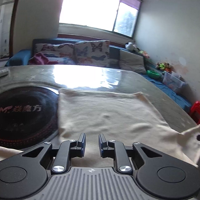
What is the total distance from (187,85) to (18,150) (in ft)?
7.669

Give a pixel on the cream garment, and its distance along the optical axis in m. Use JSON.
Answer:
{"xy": [107, 117], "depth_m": 0.257}

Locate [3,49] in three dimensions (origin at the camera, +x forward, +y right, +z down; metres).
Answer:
(2.539, -3.170, -1.805)

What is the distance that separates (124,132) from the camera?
22.8 cm

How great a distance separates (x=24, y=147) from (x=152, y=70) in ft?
7.825

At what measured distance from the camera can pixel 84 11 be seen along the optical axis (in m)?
2.058

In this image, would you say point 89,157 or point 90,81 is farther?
point 90,81

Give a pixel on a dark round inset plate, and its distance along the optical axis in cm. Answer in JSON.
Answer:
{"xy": [17, 114], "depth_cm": 20.5}

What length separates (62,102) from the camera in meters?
0.266

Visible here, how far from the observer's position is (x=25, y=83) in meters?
0.317

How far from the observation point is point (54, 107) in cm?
25.7

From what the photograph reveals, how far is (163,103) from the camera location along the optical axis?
0.416m

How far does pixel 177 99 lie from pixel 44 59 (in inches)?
76.54

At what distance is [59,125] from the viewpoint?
0.202 metres

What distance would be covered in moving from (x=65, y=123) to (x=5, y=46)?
167.07 inches

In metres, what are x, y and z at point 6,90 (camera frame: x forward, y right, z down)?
(0.260, -0.281, -0.034)

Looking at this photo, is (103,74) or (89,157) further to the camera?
(103,74)

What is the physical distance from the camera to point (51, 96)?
0.289 meters

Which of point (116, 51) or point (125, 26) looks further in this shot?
point (125, 26)
